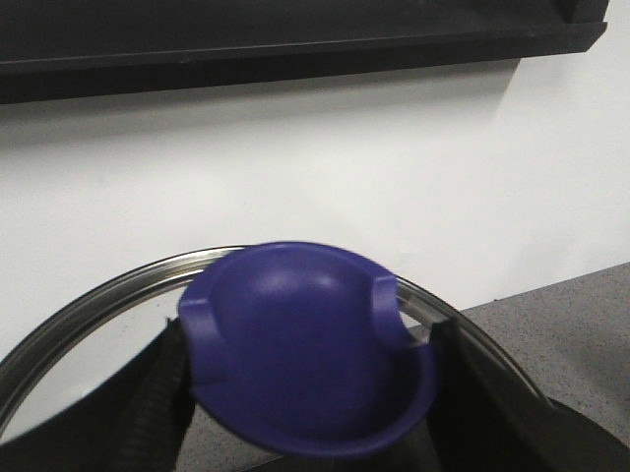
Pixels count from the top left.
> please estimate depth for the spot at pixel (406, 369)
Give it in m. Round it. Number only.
0.11
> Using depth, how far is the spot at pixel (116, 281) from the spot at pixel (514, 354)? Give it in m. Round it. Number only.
0.45
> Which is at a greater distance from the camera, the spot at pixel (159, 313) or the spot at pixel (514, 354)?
spot at pixel (514, 354)
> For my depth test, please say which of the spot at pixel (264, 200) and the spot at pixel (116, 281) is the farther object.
spot at pixel (264, 200)
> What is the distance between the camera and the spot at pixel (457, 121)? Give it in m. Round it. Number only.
0.45
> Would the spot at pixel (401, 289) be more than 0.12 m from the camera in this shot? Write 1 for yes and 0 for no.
1
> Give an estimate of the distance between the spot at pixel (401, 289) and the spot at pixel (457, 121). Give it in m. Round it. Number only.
0.30
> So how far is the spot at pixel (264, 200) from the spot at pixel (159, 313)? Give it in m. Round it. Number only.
0.13
